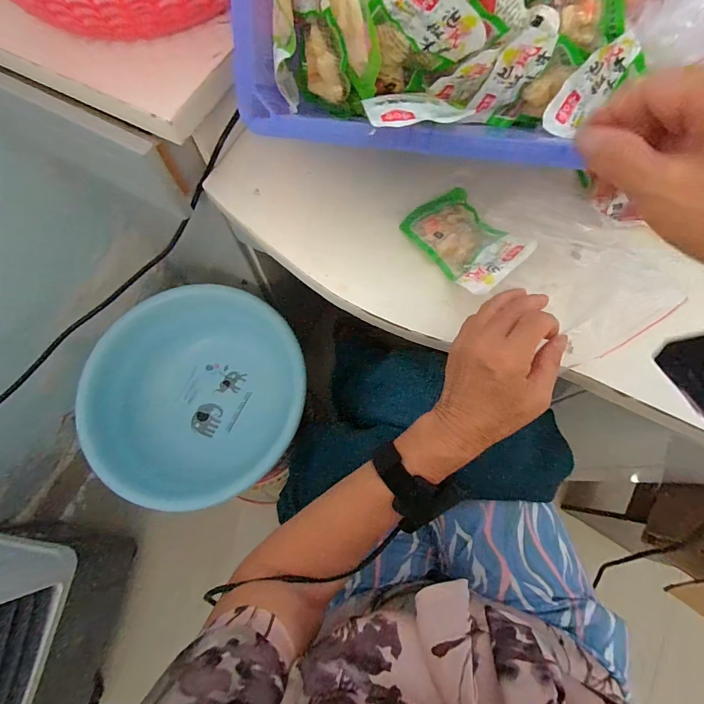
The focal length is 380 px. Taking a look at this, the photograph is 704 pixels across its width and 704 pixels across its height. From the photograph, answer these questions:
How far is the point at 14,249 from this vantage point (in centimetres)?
49.7

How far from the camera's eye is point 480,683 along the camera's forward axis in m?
0.24

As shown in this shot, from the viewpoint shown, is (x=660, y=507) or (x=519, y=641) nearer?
(x=519, y=641)

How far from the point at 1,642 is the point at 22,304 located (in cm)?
47.1

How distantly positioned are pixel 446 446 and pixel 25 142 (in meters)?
0.61

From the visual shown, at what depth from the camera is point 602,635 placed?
386 millimetres

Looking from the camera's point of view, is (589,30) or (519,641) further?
(589,30)

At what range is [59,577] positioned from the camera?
612mm

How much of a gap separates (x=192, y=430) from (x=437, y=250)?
55.7cm

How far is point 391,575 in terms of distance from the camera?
0.43 meters

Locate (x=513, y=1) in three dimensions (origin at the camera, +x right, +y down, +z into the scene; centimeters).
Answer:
(13.3, -28.9, 31.4)

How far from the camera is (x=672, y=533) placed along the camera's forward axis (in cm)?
53.8

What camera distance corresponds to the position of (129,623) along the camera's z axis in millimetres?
792

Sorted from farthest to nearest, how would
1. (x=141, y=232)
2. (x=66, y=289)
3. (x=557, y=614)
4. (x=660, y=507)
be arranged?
1. (x=141, y=232)
2. (x=66, y=289)
3. (x=660, y=507)
4. (x=557, y=614)

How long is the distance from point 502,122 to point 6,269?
1.991 feet

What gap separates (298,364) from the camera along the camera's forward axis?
63.5 cm

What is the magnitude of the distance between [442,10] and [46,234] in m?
0.58

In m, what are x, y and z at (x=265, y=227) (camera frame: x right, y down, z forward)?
(-0.097, -0.139, 0.426)

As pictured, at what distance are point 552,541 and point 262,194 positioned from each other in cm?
50.2

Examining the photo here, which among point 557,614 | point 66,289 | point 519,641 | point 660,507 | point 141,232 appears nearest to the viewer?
point 519,641

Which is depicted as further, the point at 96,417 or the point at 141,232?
the point at 141,232

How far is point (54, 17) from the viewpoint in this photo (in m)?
0.35

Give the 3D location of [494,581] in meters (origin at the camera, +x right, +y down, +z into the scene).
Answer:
(0.150, 0.242, 0.402)
